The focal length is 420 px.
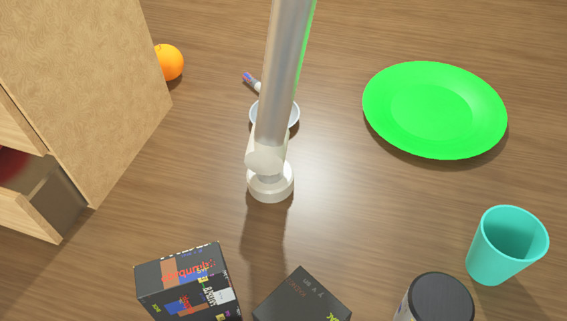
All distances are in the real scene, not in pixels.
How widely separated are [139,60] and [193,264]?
1.373 ft

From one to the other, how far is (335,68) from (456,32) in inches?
12.21

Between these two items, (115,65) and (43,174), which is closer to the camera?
(115,65)

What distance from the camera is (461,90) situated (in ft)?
2.726

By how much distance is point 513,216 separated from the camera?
0.556 meters

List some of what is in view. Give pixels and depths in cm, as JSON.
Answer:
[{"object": "plate", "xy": [434, 110], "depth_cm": 80.3}, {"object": "battery", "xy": [251, 81], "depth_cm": 85.5}, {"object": "cup", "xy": [508, 239], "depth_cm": 58.3}]

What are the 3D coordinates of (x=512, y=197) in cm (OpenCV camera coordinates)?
(37.4, 6.1, 68.0)

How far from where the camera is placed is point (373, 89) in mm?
829

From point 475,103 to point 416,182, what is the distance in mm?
231

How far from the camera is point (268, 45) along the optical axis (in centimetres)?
47.2

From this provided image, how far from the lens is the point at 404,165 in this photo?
72.8cm

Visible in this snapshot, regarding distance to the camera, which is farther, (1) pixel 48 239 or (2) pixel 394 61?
(2) pixel 394 61

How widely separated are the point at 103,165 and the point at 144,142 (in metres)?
0.111

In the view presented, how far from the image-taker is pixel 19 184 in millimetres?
717

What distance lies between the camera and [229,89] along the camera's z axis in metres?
0.867

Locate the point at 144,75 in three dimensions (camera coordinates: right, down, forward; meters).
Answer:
(-0.243, -0.148, 0.729)

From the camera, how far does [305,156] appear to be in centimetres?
74.8

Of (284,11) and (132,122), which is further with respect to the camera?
(132,122)
